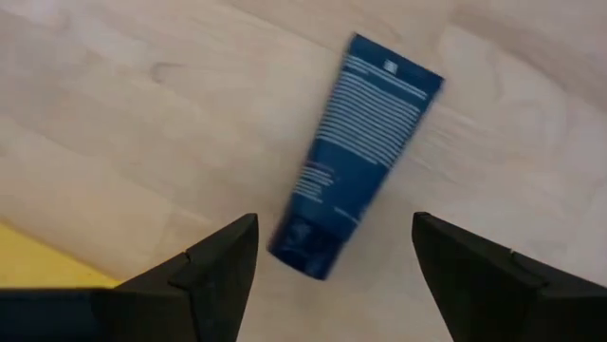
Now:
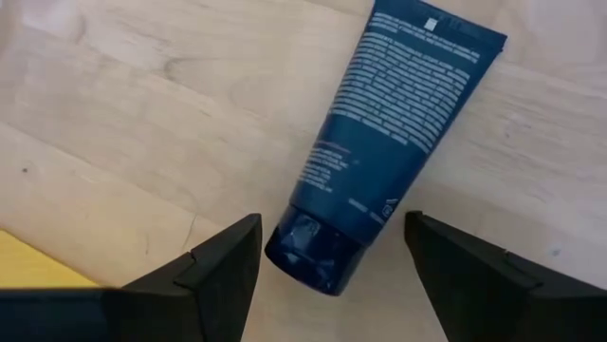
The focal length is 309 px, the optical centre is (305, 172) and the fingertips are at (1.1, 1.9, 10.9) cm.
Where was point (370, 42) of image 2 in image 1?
[347, 81]
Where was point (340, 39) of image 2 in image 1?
[313, 66]
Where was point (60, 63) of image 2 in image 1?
[44, 53]
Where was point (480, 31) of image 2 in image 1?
[426, 74]
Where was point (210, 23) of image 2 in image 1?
[195, 35]
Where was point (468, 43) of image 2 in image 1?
[418, 83]
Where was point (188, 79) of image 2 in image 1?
[173, 83]
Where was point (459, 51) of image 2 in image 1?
[412, 90]
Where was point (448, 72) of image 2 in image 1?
[404, 107]
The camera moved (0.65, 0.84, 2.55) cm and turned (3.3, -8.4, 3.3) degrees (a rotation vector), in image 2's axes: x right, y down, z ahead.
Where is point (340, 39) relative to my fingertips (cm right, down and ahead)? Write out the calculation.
Same point in image 1: (313, 66)
Lens distortion: small
Corrected for the turn = (313, 66) rotated by (-3.3, 8.4, -3.3) degrees = (353, 83)
Parallax in y = 83 - 39 = 44 px
Pixels from centre = 83 - 172 = -89 px
Depth = (focal length · move down - pixels from centre · move ahead) / parallax = (309 · 0.84 - (-89) · 2.55) / 44 = (259.56 - (-226.95)) / 44 = 486.51 / 44 = 11.1 cm
Right of the camera = (x - centre x) · depth / focal length = (340 - 305) · 11.1 / 309 = 1.3 cm
Down from the camera = (y - centre y) · depth / focal length = (39 - 172) · 11.1 / 309 = -4.8 cm
Offset = (right, down, depth) - fingertips = (1.3, -4.8, 11.1) - (1.1, 1.9, 10.9) = (0.2, -6.7, 0.2) cm
If I closed now, would that point be between the fingertips? no
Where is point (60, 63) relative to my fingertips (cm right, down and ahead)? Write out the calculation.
Same point in image 1: (44, 53)
Lens distortion: small
Corrected for the turn = (44, 53) rotated by (-3.3, 8.4, -3.3) degrees = (112, 96)
Parallax in x = 112 - 60 = 52 px
Pixels from centre = 112 - 305 = -193 px
Depth = (focal length · move right - pixels from centre · move ahead) / parallax = (309 · 0.65 - (-193) · 2.55) / 52 = (200.85 - (-492.15)) / 52 = 693 / 52 = 13.3 cm
Right of the camera ≈ -10.7 cm
Down from the camera ≈ -4.8 cm
Offset = (right, down, depth) - fingertips = (-10.7, -4.8, 13.3) - (1.1, 1.9, 10.9) = (-11.8, -6.7, 2.4) cm
If I closed now, would that point be between the fingertips? no
